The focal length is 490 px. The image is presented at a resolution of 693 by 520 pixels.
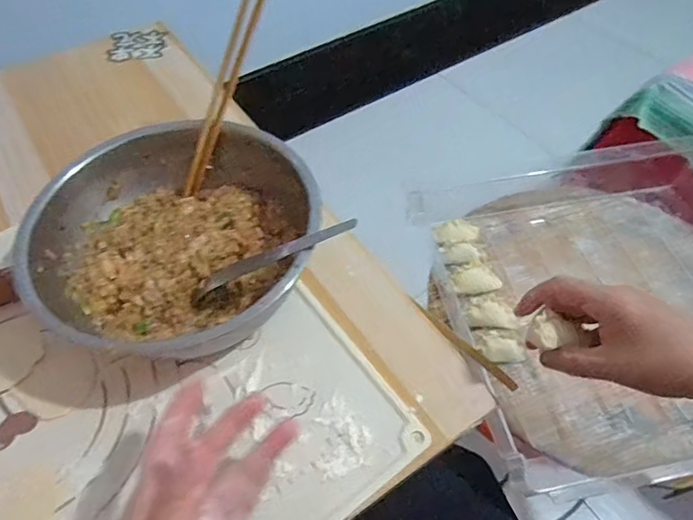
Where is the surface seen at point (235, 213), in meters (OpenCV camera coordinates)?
(-0.102, -0.042, 0.450)

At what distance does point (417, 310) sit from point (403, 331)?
0.93 inches

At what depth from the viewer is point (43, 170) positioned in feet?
1.77

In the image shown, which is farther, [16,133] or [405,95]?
[405,95]

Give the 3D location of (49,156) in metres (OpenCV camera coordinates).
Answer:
(-0.332, -0.116, 0.552)

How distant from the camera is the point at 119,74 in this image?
63.4cm

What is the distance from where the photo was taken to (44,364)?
398 mm

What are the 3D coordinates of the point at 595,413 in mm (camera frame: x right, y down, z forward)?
(235, 144, 465)

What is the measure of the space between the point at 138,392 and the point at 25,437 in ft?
0.27

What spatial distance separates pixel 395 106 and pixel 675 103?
1007 millimetres

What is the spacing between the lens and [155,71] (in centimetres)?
64.7

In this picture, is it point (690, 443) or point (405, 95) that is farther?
point (405, 95)

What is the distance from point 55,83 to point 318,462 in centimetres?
57.3

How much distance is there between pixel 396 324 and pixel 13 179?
1.443ft

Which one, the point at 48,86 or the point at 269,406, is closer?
the point at 269,406

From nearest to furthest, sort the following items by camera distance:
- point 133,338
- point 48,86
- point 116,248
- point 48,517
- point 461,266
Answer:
point 48,517
point 133,338
point 116,248
point 461,266
point 48,86

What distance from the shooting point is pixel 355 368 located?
0.40m

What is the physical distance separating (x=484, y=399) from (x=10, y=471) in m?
0.35

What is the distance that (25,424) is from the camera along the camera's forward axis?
370 mm

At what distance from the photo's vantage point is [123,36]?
688 mm

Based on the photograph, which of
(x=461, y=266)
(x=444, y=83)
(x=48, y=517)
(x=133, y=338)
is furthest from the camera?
(x=444, y=83)

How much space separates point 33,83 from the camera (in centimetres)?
62.4

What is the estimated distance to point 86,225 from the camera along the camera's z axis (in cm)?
44.4
